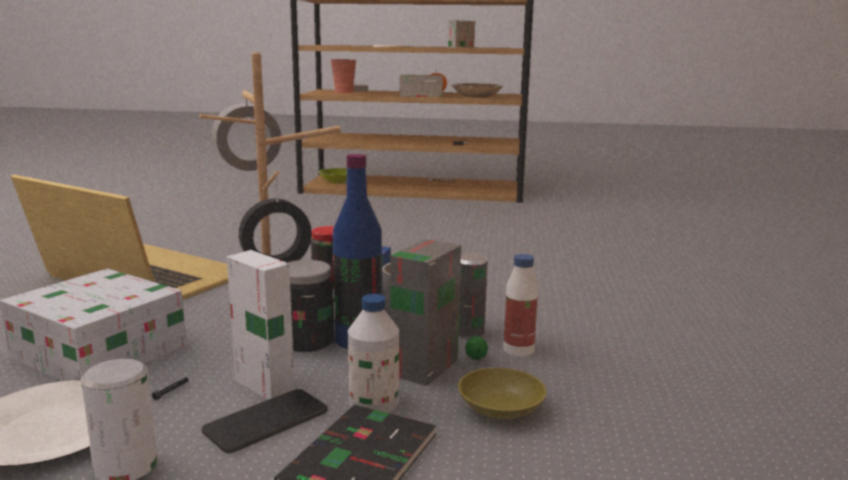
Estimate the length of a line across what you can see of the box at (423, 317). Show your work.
True size ~ 20.6 cm
Edges: (421, 384), (426, 239)
Size in pixels = sqrt((426 - 421)**2 + (384 - 239)**2) = 145 px
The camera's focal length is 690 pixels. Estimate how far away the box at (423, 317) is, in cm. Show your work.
Distance from the camera = focal length * true size / size in pixels = 690 * 20.6 / 145 = 98.0 cm
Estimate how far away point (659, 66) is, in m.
4.01
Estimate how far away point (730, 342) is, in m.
1.13
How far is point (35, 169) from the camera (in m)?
2.48
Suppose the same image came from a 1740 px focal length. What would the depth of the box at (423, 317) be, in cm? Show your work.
Distance from the camera = focal length * true size / size in pixels = 1740 * 20.6 / 145 = 247.2 cm
